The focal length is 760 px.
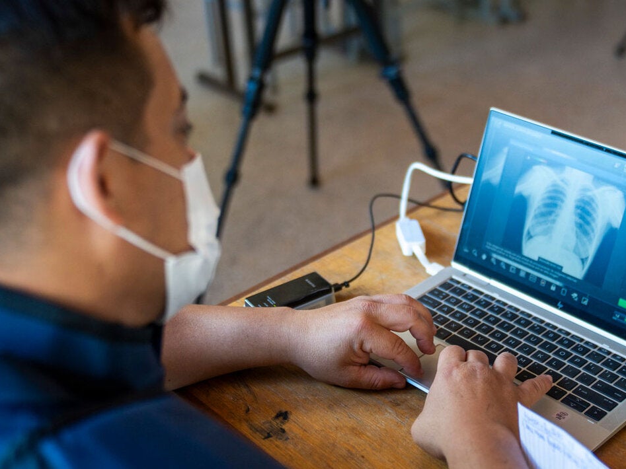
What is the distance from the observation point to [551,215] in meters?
0.98

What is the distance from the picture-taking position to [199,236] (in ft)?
2.51

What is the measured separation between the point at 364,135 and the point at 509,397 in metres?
2.30

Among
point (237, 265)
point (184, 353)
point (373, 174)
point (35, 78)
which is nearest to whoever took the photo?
point (35, 78)

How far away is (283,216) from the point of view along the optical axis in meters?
2.55

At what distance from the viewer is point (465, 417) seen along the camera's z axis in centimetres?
75

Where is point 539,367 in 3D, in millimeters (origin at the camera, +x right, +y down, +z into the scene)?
(272, 160, 896)

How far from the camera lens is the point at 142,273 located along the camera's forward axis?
0.67 meters

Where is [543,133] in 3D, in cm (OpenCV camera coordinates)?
(30, -13, 97)

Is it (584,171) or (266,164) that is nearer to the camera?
(584,171)

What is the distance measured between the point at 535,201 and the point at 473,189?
9 centimetres

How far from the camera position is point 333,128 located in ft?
10.1

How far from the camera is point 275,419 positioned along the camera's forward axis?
0.86 metres

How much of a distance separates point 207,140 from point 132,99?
2418 millimetres

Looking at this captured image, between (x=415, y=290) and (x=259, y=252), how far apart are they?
4.49 feet

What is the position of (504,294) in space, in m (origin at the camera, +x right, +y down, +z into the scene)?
(0.26, 0.08, 1.03)

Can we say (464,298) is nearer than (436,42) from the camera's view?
Yes

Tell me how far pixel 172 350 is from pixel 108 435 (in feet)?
1.12

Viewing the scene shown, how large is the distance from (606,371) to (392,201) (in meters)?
1.59

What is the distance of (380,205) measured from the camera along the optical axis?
2.35 meters

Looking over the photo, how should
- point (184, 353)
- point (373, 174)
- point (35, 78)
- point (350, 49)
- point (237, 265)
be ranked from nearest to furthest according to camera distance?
point (35, 78), point (184, 353), point (237, 265), point (373, 174), point (350, 49)

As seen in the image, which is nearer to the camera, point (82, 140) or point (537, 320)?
point (82, 140)

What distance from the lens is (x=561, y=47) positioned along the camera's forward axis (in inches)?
145
